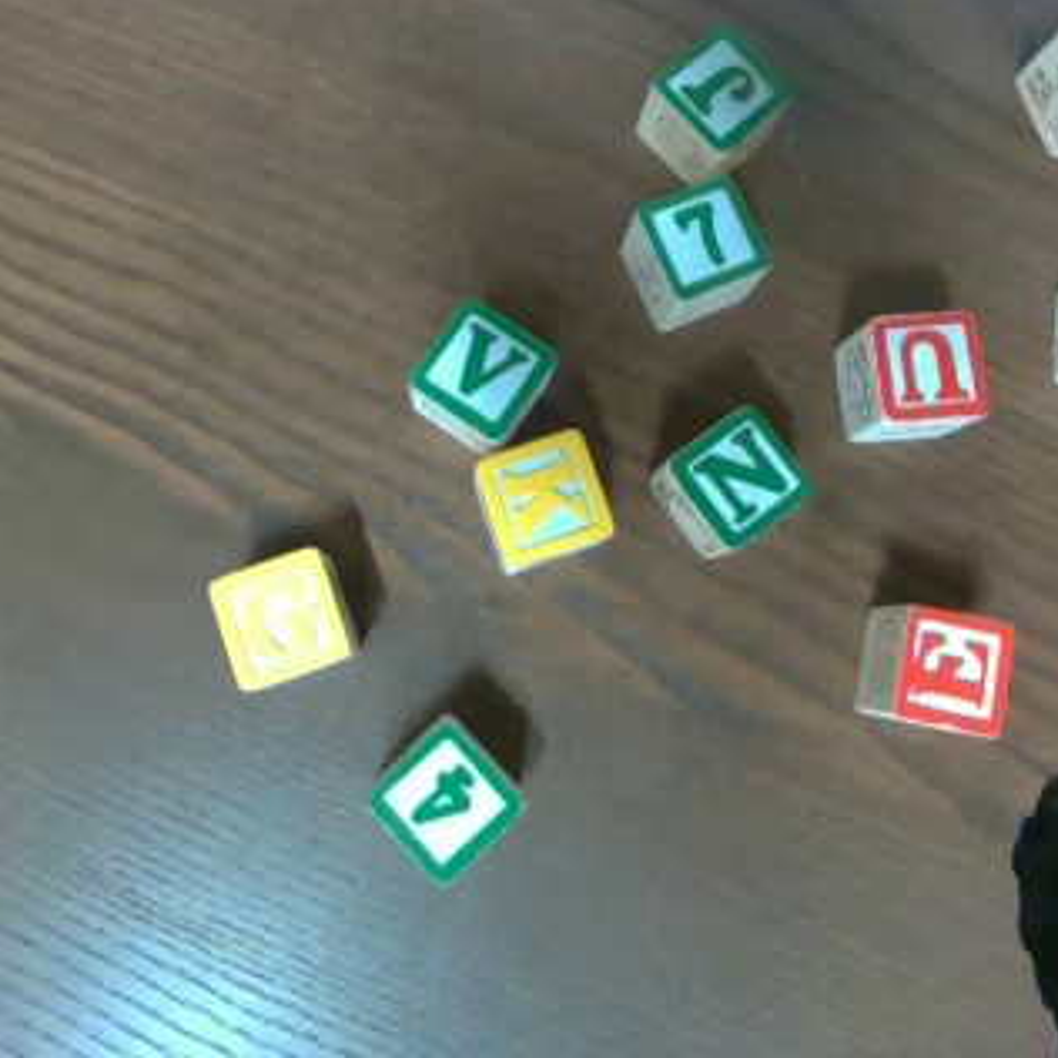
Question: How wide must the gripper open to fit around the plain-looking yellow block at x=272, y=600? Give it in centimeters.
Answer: About 3.2 cm.

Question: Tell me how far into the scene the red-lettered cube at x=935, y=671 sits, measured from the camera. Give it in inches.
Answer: About 11.1 in.

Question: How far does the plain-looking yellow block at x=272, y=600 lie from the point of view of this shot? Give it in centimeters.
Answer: About 28.2 cm.

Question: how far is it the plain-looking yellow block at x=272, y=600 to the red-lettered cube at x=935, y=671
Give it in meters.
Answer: About 0.174 m.

